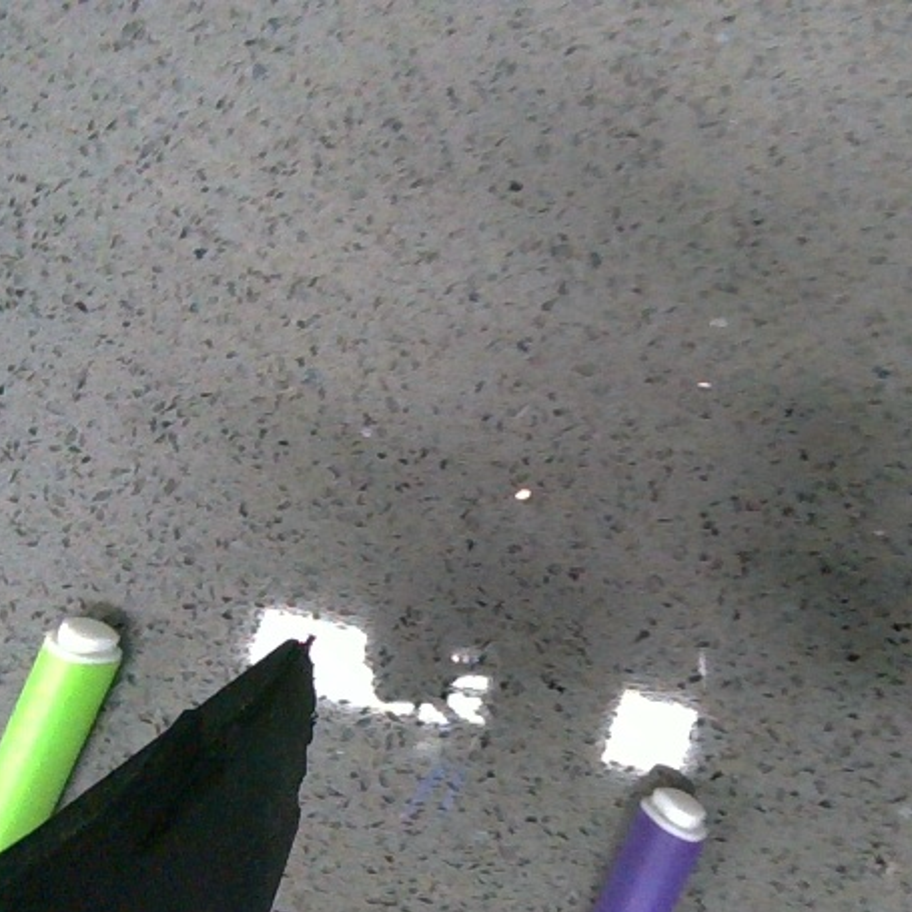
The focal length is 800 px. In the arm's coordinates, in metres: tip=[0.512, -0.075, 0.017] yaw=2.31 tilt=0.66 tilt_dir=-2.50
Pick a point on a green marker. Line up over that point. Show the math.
Green marker: pixel (73, 672)
Where the gripper would land: (569, 635)
Error right in the image ≈ -0.101 m
Error up in the image ≈ -0.010 m
Image right, in the arm's axes = (cos(yaw), sin(yaw)) = (cos(2.31), sin(2.31)) = (-0.674, 0.739)
Image up, in the arm's axes = (-sin(yaw), cos(yaw)) = (-0.739, -0.674)
Move = error right × image right + error up × image up = -0.101 × (-0.674, 0.739) + (-0.010) × (-0.739, -0.674) = (0.075, -0.068) m
New position = tip + move = (0.512, -0.075) + (0.075, -0.068) = (0.587, -0.143) m
Length of the move = √(0.075² + (-0.068)²) = 0.101 m
Lined up before moving (within 0.02 m)? 0.101 ≥ 0.02, so no
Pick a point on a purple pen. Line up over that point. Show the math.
Purple pen: pixel (648, 876)
Where the gripper would land: (569, 635)
Error right in the image ≈ 0.016 m
Error up in the image ≈ -0.049 m
Image right, in the arm's axes = (cos(yaw), sin(yaw)) = (cos(2.31), sin(2.31)) = (-0.674, 0.739)
Image up, in the arm's axes = (-sin(yaw), cos(yaw)) = (-0.739, -0.674)
Move = error right × image right + error up × image up = 0.016 × (-0.674, 0.739) + (-0.049) × (-0.739, -0.674) = (0.025, 0.045) m
New position = tip + move = (0.512, -0.075) + (0.025, 0.045) = (0.537, -0.030) m
Length of the move = √(0.025² + 0.045²) = 0.051 m
Lined up before moving (within 0.02 m)? 0.051 ≥ 0.02, so no
